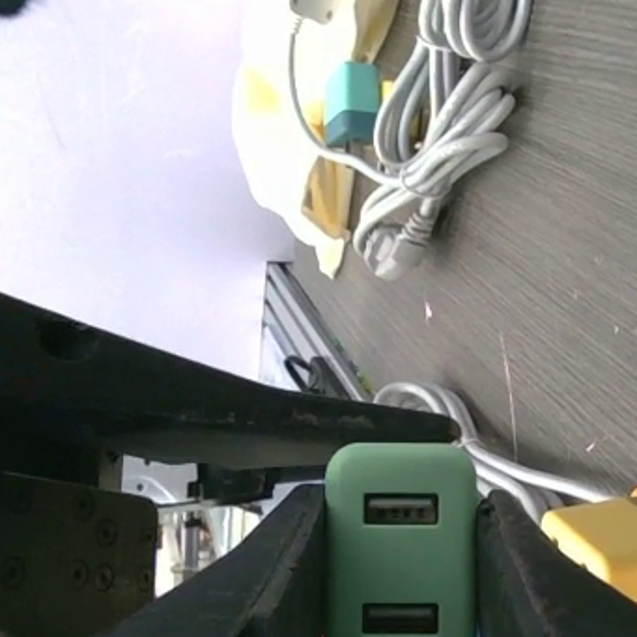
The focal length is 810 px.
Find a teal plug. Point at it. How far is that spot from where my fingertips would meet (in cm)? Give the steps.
Where the fingertips would meet: pixel (399, 500), depth: about 14.9 cm
Teal plug: pixel (352, 107), depth: about 50.7 cm
Ahead = object depth - fingertip depth = 50.7 - 14.9 = 35.8 cm
Right of the fingertips: about -3.7 cm
Down from the fingertips: about -20.3 cm
Total distance = sqrt(ahead^2 + right^2 + down^2) = sqrt(35.8^2 + (-3.7)^2 + (-20.3)^2) = 41.3 cm
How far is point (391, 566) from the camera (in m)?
0.13
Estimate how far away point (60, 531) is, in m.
0.17
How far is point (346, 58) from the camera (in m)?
0.55
